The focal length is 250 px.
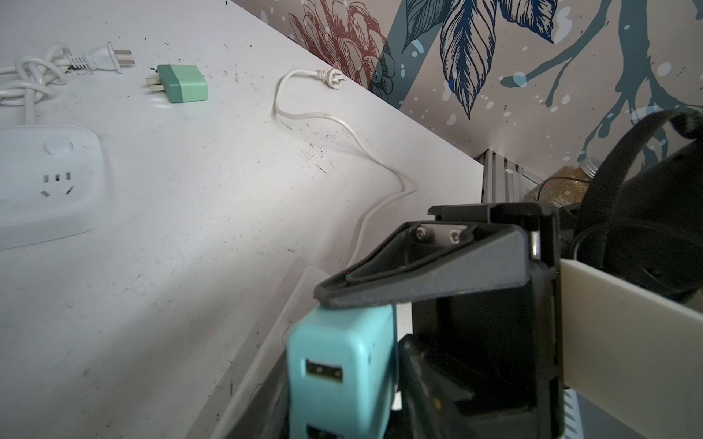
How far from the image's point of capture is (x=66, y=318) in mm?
183

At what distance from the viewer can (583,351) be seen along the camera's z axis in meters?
0.098

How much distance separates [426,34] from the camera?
0.462 m

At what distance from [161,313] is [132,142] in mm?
187

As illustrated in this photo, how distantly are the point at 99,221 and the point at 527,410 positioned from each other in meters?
0.319

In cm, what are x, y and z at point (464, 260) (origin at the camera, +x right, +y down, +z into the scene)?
(4.0, 1.5, 8.7)

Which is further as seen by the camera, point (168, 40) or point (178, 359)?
point (168, 40)

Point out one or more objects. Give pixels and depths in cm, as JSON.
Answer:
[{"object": "plug", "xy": [339, 379], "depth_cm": 6.9}]

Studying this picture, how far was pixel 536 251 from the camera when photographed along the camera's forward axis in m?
0.105

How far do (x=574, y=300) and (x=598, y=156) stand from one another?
57.8 cm

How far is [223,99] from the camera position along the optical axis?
356mm

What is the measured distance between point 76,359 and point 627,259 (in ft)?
1.139

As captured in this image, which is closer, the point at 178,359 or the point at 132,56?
the point at 178,359

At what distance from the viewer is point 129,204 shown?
0.238m

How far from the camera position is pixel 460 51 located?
0.457 metres

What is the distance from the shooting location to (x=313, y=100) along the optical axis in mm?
429

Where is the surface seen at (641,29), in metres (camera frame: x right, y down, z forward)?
(0.422, -0.249, 0.356)

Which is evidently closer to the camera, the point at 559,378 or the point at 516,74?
the point at 559,378
